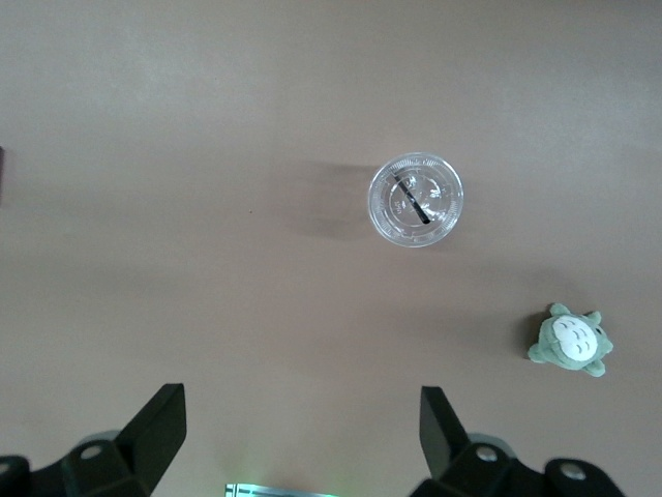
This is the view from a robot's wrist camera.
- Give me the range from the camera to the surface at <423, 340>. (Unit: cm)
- The depth is 60.6 centimeters.
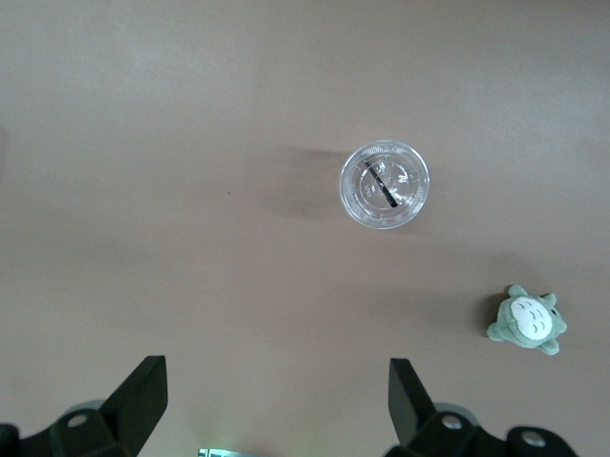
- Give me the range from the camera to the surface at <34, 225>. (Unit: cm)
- The depth is 57.9 centimeters.
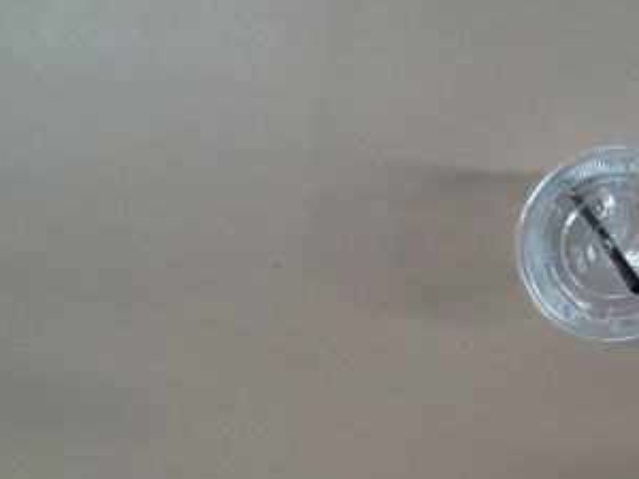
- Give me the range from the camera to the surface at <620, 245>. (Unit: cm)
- The depth is 40.0 centimeters.
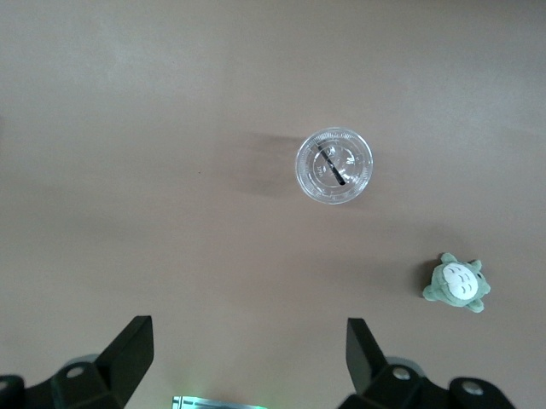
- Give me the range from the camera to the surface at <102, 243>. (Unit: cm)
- The depth is 59.0 centimeters.
